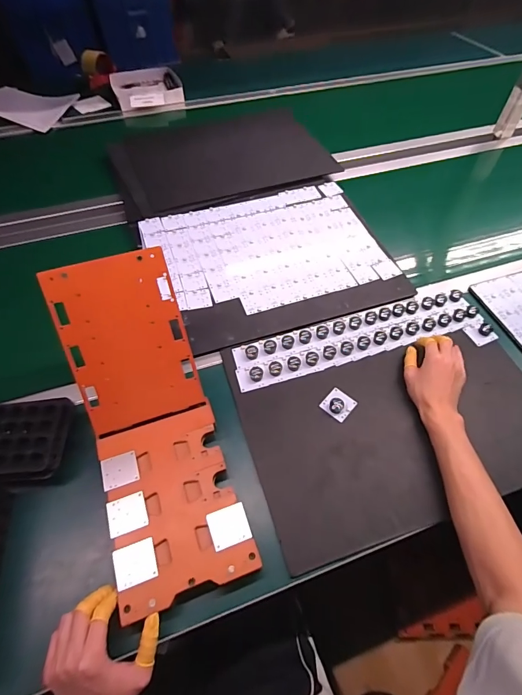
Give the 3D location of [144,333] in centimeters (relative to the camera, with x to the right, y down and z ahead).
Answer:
(-16.2, -2.0, 52.8)

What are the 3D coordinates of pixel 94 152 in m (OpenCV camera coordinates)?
(-0.509, -0.594, 1.157)

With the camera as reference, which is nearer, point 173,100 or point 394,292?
point 394,292

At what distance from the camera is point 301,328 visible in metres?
0.694

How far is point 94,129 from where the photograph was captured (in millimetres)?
1136

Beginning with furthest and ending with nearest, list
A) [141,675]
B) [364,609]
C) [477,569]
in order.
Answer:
[364,609] → [477,569] → [141,675]

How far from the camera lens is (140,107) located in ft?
3.720

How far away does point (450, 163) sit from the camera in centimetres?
120.5

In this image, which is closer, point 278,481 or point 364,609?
point 278,481

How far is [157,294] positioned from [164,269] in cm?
3.6

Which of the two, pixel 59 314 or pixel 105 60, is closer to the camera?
pixel 59 314

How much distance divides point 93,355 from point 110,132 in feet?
3.134

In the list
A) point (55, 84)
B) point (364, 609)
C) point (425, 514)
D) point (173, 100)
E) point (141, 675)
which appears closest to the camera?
point (141, 675)

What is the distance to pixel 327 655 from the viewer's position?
2.610 ft

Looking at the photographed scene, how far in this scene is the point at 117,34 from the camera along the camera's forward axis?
1.856 metres

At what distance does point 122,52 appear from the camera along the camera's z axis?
6.284ft

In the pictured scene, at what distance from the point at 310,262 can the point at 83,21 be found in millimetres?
1893

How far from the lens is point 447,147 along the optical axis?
1145 millimetres

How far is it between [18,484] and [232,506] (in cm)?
27.1

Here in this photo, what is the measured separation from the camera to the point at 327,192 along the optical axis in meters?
0.894

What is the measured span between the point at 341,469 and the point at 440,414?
171 mm

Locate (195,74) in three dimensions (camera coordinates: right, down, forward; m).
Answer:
(-0.314, -1.306, 1.811)

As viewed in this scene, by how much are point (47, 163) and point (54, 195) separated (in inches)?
3.40
